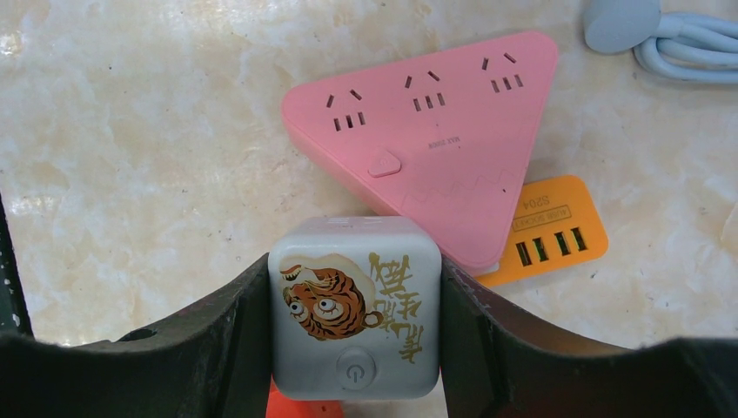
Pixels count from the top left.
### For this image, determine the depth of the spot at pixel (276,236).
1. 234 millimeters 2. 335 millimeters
1. 234 millimeters

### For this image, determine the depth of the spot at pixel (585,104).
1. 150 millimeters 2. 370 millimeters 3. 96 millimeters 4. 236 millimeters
4. 236 millimeters

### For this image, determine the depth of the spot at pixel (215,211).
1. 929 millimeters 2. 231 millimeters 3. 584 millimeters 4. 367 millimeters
2. 231 millimeters

